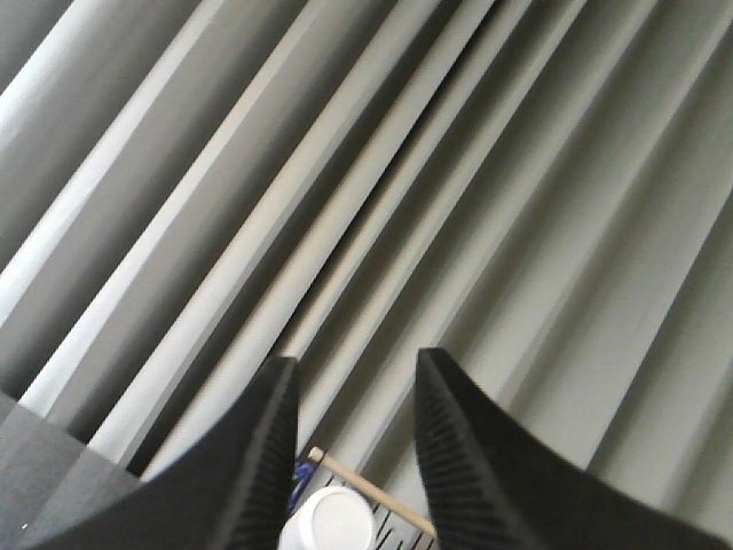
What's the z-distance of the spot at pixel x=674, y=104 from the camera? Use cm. It's about 88.8 centimetres away.
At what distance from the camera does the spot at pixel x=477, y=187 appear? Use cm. That's 89.3 centimetres.
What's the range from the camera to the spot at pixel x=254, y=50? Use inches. Approximately 34.8 inches.
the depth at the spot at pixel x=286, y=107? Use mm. Its depth is about 863 millimetres.
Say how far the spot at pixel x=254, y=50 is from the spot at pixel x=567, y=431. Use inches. Close to 29.6 inches.
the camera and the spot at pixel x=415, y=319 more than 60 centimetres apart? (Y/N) Y.
